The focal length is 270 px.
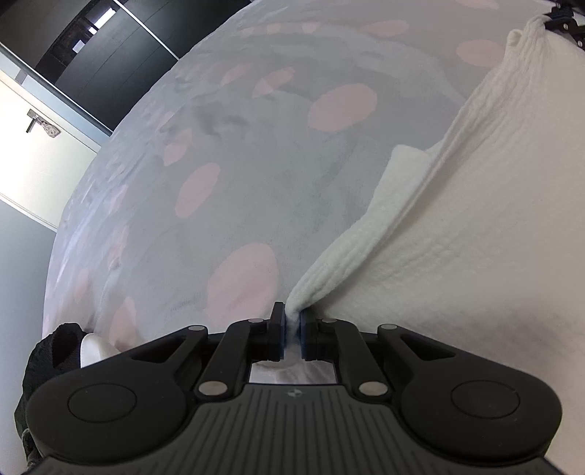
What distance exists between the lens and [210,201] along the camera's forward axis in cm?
26.1

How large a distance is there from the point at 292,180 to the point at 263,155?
0.182 feet

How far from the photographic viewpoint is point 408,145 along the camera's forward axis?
0.573 ft

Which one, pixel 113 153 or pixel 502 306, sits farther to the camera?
pixel 113 153

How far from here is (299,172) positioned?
21.5 centimetres

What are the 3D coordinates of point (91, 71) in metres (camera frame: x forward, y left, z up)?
(1.188, 1.373, 1.191)

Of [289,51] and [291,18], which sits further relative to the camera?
[291,18]

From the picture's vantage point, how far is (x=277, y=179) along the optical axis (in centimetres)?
22.4

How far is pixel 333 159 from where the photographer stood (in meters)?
0.203

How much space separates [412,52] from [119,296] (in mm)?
441

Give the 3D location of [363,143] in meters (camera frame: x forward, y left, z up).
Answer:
(0.196, -0.054, 0.079)

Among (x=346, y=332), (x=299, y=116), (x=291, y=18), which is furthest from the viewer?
(x=291, y=18)

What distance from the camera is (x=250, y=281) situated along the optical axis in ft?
0.629

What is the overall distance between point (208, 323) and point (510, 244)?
0.206 meters

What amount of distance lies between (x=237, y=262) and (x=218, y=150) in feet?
0.538

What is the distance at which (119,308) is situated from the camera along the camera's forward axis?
0.912ft

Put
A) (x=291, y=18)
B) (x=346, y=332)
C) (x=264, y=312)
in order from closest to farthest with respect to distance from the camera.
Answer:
1. (x=346, y=332)
2. (x=264, y=312)
3. (x=291, y=18)

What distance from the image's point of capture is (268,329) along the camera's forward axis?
0.348ft

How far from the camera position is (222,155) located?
291mm

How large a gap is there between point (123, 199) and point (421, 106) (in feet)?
1.547

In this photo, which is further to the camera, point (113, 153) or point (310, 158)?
point (113, 153)

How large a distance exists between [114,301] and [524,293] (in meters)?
0.398

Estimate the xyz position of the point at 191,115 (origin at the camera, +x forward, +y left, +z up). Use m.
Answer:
(0.413, 0.177, 0.226)
